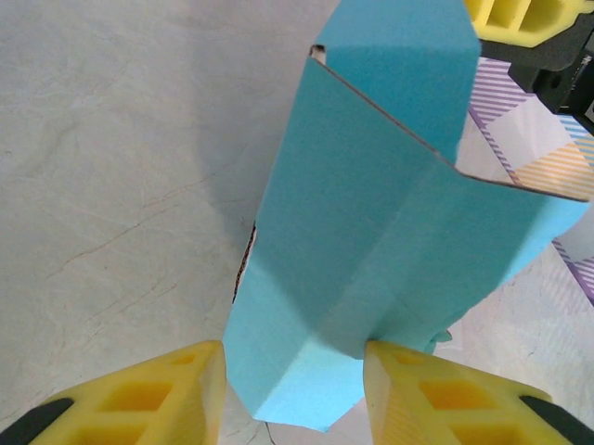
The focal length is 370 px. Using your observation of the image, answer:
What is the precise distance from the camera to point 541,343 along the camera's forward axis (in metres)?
0.39

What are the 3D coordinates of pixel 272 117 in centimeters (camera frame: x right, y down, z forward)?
(-1.5, -8.2, 28.1)

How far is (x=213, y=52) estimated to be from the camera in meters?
0.27

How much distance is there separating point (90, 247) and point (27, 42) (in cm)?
11.9

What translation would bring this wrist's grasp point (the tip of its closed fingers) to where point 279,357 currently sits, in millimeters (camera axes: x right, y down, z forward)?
(-4, 5, 15)

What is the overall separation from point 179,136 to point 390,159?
18.7cm

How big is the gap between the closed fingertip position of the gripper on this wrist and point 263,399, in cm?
4.3

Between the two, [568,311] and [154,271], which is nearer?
[154,271]

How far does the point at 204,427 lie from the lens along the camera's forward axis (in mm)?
74

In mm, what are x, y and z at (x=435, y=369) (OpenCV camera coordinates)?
(29, 30, 73)

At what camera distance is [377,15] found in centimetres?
6.8

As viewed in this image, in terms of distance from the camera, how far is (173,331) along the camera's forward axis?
6.95 inches

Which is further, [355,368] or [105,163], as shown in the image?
[105,163]

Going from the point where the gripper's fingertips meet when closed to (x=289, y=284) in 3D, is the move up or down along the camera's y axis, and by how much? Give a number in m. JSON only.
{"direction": "up", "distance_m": 0.020}

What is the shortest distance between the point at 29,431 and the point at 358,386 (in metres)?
0.09

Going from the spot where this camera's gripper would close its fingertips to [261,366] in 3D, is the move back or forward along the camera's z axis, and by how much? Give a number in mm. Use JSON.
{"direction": "forward", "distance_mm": 26}

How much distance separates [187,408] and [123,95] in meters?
0.20

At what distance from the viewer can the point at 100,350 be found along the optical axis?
156 mm

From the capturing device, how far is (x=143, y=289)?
177mm

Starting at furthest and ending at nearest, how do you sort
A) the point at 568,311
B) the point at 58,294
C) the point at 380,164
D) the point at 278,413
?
the point at 568,311
the point at 58,294
the point at 278,413
the point at 380,164

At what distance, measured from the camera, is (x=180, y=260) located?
193mm

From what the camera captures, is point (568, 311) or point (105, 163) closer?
point (105, 163)

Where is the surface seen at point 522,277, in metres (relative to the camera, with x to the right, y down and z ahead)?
(0.271, 0.064, 0.425)

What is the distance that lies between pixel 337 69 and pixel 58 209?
157 millimetres

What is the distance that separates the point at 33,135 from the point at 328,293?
0.564 feet

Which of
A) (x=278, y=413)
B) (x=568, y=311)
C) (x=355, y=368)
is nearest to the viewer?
(x=355, y=368)

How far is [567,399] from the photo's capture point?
0.37 m
